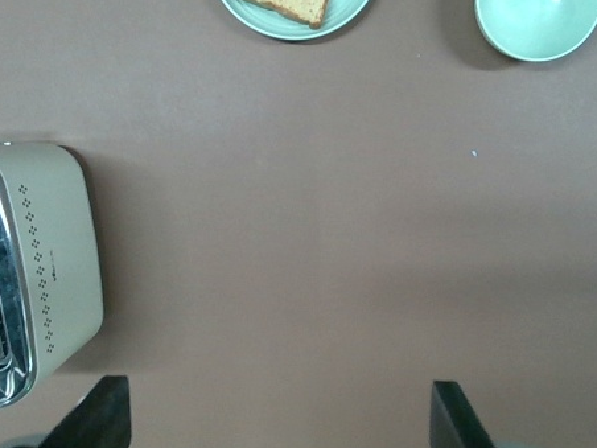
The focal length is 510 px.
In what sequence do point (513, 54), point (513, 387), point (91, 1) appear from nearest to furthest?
point (513, 54), point (91, 1), point (513, 387)

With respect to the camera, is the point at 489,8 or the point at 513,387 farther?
the point at 513,387

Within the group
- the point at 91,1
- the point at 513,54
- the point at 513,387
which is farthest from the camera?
the point at 513,387

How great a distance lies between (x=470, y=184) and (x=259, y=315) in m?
0.309

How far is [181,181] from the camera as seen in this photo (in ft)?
2.071

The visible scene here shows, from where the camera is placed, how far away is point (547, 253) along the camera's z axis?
2.053 feet

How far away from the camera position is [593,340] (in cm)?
64.1

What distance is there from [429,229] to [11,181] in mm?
456

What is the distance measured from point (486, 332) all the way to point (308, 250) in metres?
0.250

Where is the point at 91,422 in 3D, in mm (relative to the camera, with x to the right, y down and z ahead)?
(-51, 49, 129)

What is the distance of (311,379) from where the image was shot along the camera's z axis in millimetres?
666

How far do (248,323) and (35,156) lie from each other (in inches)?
12.31

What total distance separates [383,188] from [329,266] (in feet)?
0.386

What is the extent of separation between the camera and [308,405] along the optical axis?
672 millimetres

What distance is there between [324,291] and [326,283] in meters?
0.011

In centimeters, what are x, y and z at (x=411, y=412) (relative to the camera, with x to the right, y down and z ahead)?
(14.8, 24.7, 66.7)

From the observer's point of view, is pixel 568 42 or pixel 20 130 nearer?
pixel 568 42

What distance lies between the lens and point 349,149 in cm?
61.6

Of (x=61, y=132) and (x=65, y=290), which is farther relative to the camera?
(x=61, y=132)

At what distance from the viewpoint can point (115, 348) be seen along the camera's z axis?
0.670 metres

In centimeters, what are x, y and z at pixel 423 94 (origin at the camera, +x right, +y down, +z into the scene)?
(14.9, -15.4, 60.2)

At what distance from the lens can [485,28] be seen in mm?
540

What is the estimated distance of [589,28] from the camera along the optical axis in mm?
536
